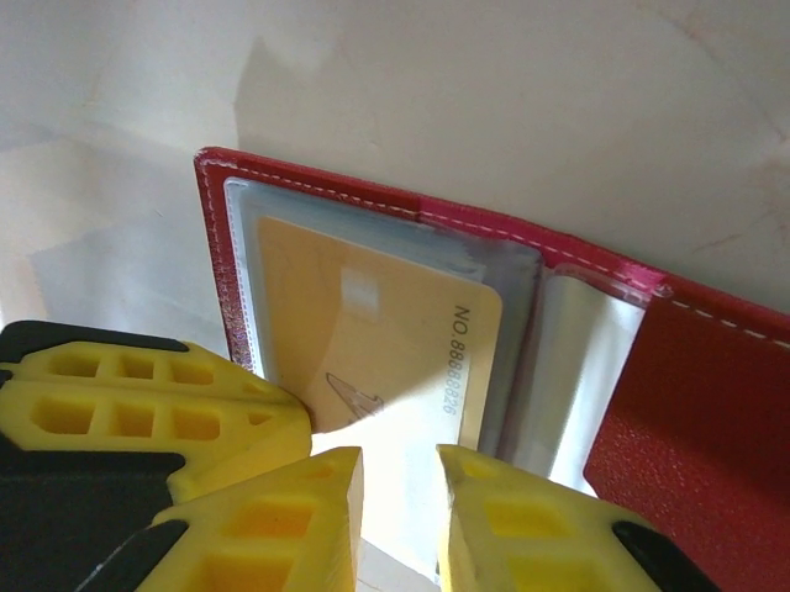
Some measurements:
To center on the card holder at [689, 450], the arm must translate right.
